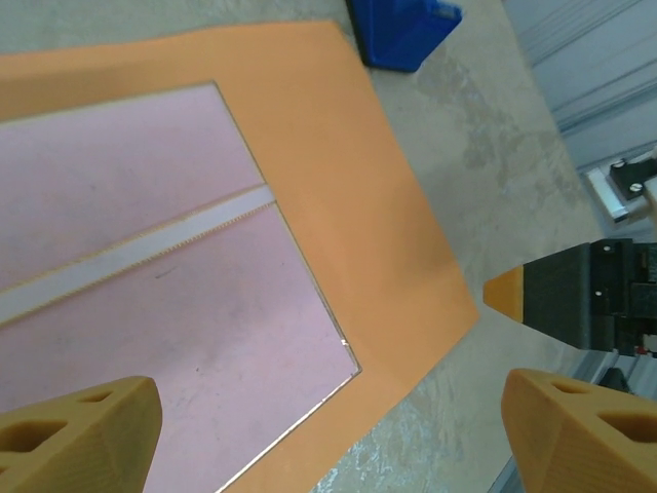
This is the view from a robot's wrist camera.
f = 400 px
Q: What's the as-the-crow-flies distance from the surface at [511, 287] to the surface at [72, 45] in m? Answer in a sentence.
A: The segment joining the surface at [511, 287] and the surface at [72, 45] has a length of 0.287 m.
Q: Which is the more faraway one, the surface at [72, 45] or the surface at [528, 359]? Answer in a sentence.
A: Measured from the camera, the farther of the surface at [72, 45] and the surface at [528, 359] is the surface at [528, 359].
Q: How far is the surface at [439, 182] from where the picture was taken in m? Answer in a sentence.
A: The camera is separated from the surface at [439, 182] by 0.357 m.
Q: Okay, the surface at [461, 260] versus the surface at [511, 287]: which one's closer to the camera? Answer in a sentence.
A: For the surface at [461, 260] versus the surface at [511, 287], closer to the camera is the surface at [511, 287].
Q: how far is the surface at [461, 260] from the surface at [439, 182] in real life
Answer in m. Answer in a sentence.
A: As the crow flies, the surface at [439, 182] to the surface at [461, 260] is 0.072 m.
Q: The surface at [541, 464] vs the surface at [374, 71]: is the first one nearer the camera? Answer yes or no.
A: Yes
Q: How far from the surface at [528, 359] is the surface at [541, 464] in m? Answer in a sentence.
A: As the crow flies, the surface at [541, 464] to the surface at [528, 359] is 0.335 m.
